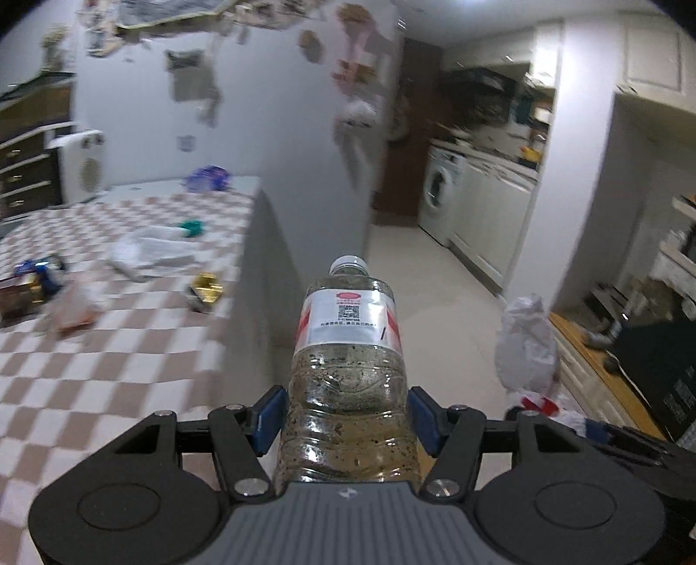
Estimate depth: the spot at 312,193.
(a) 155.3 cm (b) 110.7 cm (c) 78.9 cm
b
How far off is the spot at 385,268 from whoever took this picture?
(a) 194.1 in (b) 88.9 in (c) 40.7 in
b
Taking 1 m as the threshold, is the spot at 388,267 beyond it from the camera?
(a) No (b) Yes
b
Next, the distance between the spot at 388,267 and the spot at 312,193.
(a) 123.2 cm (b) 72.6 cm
a
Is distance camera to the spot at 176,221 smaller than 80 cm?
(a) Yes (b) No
a
